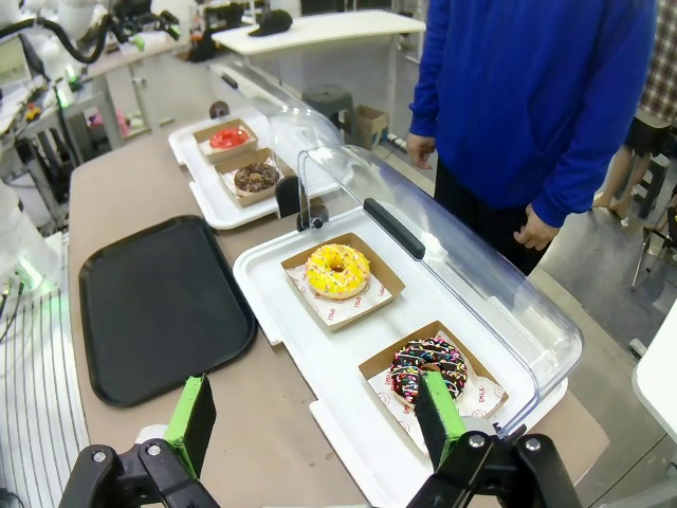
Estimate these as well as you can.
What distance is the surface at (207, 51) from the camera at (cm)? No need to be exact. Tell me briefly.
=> From the viewpoint of this photo, the surface at (207, 51) is 286 cm away.
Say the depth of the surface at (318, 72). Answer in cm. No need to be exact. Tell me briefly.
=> From the viewpoint of this photo, the surface at (318, 72) is 263 cm away.
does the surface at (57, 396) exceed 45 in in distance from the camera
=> No.
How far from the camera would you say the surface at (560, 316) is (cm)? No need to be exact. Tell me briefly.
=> The distance between the lens and the surface at (560, 316) is 33 cm.
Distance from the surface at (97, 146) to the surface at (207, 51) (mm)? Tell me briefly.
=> Straight-line distance, the surface at (207, 51) to the surface at (97, 146): 1390 mm.
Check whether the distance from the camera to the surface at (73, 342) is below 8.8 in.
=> No.
